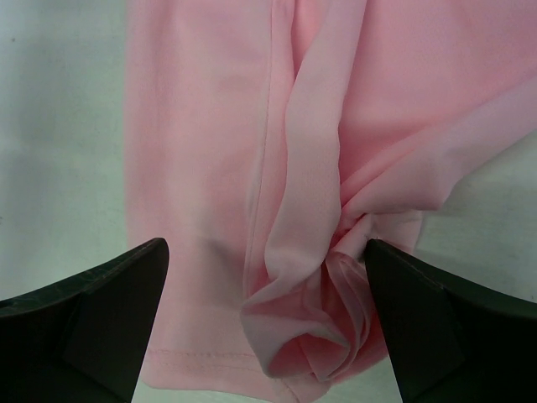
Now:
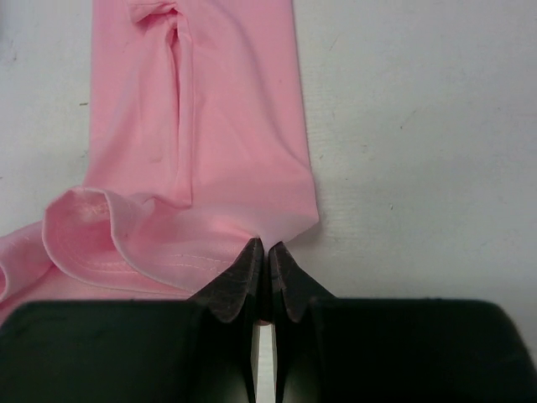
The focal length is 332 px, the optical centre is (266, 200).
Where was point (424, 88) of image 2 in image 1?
out of view
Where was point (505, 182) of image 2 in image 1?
out of view
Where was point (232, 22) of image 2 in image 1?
out of view
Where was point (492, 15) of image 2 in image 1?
out of view
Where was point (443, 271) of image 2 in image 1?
out of view
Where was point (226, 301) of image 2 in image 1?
on the gripper
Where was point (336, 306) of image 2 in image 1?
on the gripper
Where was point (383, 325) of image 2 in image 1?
on the gripper
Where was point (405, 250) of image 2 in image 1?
out of view
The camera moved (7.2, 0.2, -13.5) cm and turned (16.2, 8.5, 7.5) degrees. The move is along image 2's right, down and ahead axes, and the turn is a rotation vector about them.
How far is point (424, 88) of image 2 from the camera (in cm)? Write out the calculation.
Same point in image 1: out of view, so can't triangulate
Depth by eye ≈ 27.3 cm
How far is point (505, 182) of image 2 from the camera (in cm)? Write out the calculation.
Same point in image 1: out of view, so can't triangulate
Depth by eye ≈ 24.8 cm
